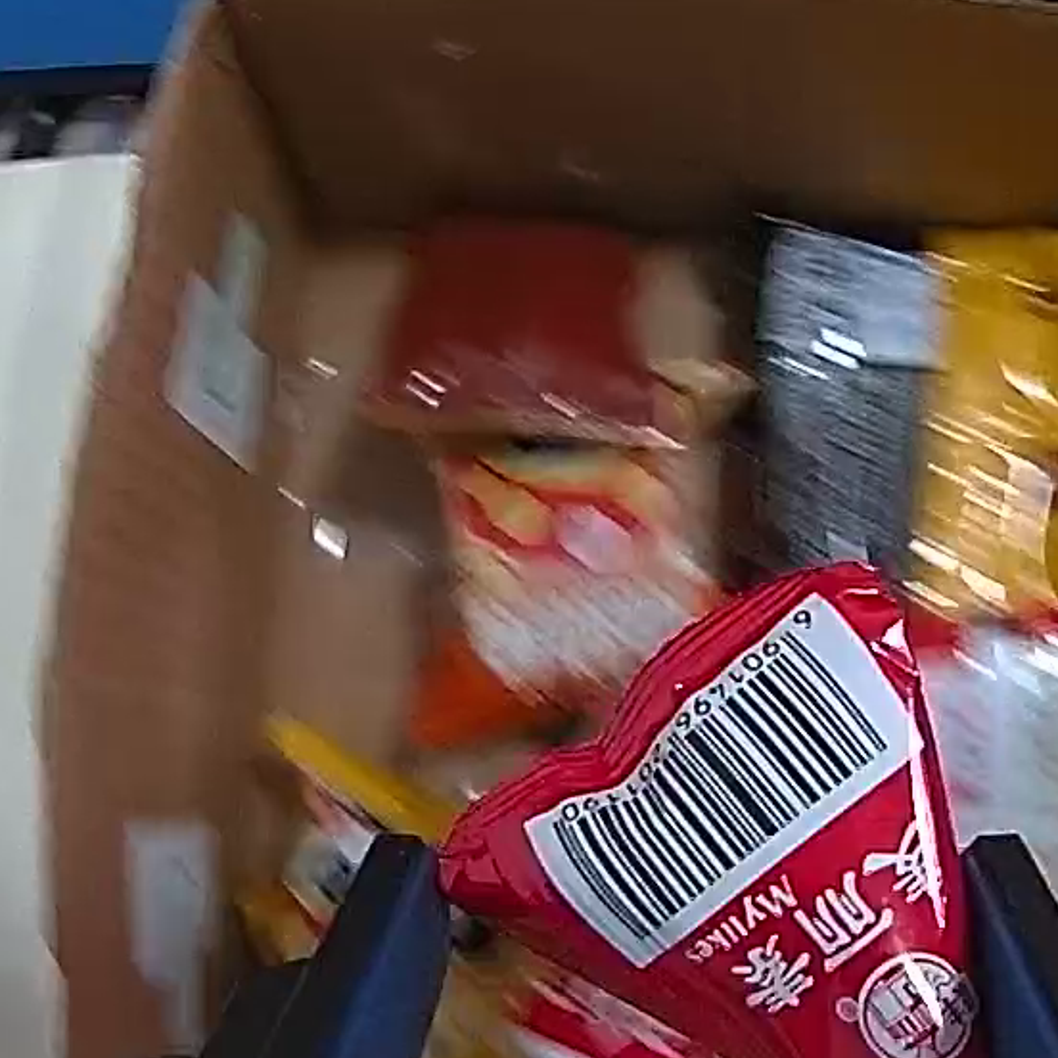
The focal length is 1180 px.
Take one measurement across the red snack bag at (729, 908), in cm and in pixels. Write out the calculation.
Actual size ≈ 4.2 cm
Edges: (524, 950), (962, 862)
Size in pixels = sqrt((962 - 524)^2 + (950 - 862)^2) = 447 px
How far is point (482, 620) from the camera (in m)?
0.237
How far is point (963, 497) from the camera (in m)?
0.255
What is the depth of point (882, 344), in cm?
26.4
